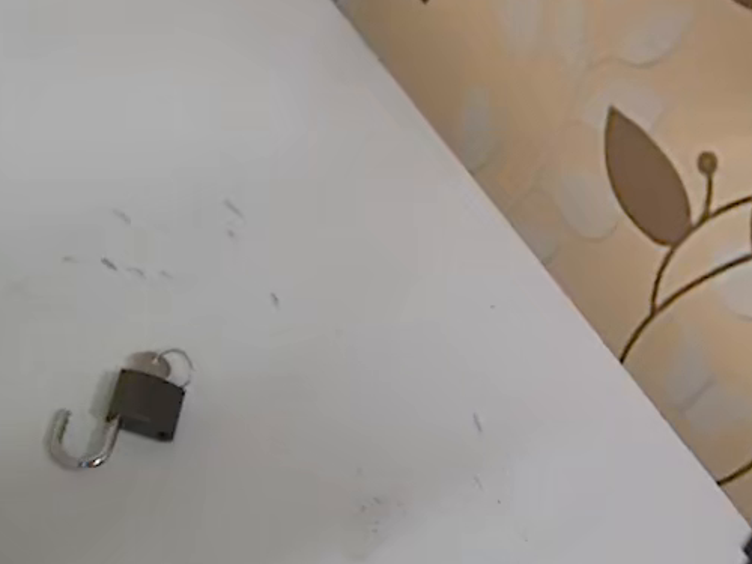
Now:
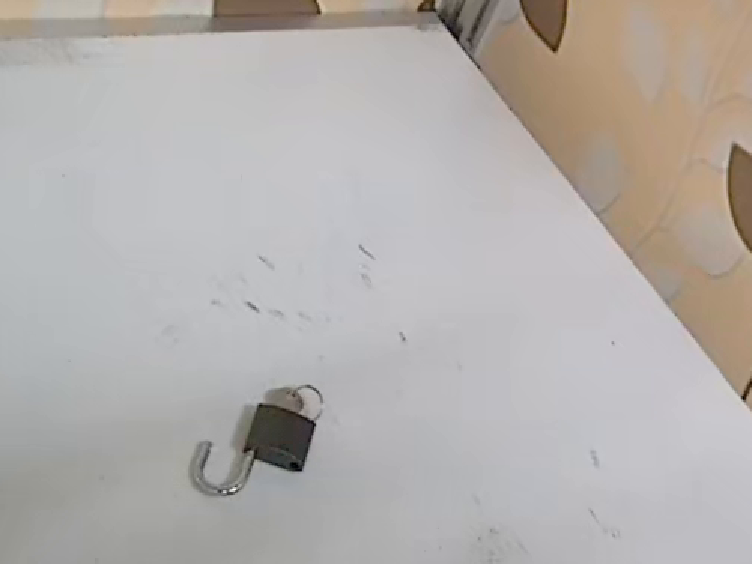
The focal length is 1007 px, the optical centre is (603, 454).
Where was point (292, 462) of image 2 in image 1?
[160, 431]
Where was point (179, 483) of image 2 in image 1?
[35, 455]
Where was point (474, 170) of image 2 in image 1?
[344, 124]
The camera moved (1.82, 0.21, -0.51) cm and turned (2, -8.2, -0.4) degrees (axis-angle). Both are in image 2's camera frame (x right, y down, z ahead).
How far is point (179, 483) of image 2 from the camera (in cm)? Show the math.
Match in image 1: (35, 455)
Lens distortion: small
With the camera's turn undone = (35, 455) rotated by (-2, 8.2, 0.4) degrees = (212, 486)
Disparity in x = 212 - 179 = 33 px
Pixels from centre = 212 - 603 = -391 px
Depth = (focal length · move right - pixels from centre · move ahead) / disparity = (1007 · 1.82 - (-391) · (-0.51)) / 33 = (1832.74 - 199.41) / 33 = 1633.33 / 33 = 49.5 cm
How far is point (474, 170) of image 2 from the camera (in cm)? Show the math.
Match in image 1: (344, 124)
Lens distortion: small, but non-square pixels can throw off triangulation
Depth by eye ≈ 76.8 cm
